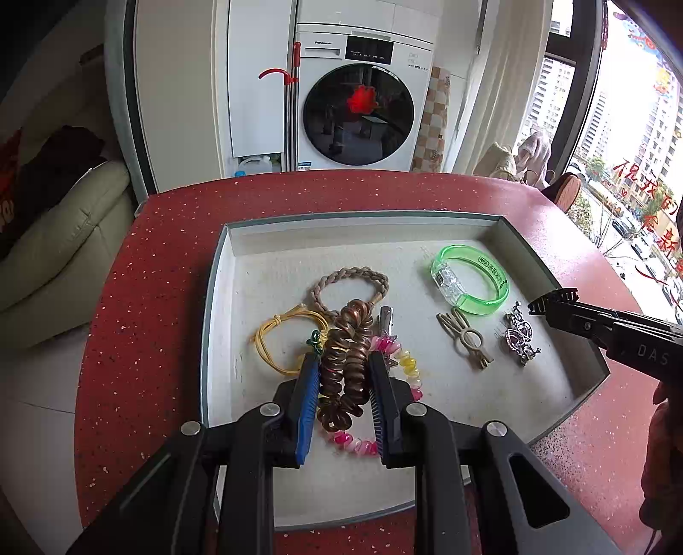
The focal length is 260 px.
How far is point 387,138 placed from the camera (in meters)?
1.049

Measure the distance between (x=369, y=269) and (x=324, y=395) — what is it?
0.394 ft

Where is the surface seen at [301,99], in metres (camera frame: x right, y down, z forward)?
(-0.171, -0.768, 0.836)

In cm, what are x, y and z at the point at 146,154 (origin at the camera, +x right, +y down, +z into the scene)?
(-65.2, -45.4, 59.6)

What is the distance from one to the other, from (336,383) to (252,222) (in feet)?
0.493

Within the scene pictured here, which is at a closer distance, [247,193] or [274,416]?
[274,416]

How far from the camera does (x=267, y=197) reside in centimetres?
29.4

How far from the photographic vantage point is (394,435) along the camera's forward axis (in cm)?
7.2

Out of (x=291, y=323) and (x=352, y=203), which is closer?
(x=291, y=323)

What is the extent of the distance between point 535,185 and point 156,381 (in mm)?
1088

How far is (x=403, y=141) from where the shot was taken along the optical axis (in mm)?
1076

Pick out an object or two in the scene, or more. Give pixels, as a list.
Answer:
- coiled hair tie (345, 363)

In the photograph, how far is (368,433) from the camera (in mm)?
136

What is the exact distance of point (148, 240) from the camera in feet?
0.766

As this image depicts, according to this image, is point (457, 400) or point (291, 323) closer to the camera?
point (457, 400)

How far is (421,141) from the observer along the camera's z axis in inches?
44.90

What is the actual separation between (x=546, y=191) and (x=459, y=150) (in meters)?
0.575

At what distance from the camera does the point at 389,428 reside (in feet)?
0.244
